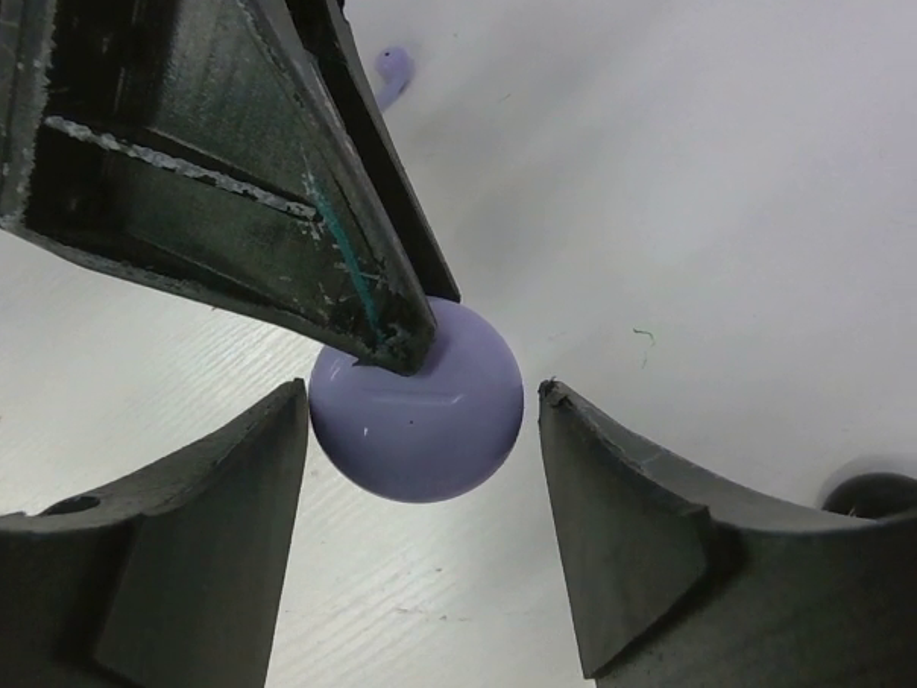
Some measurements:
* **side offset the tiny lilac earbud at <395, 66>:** 1.4 centimetres to the left
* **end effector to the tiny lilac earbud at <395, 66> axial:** 18.2 centimetres
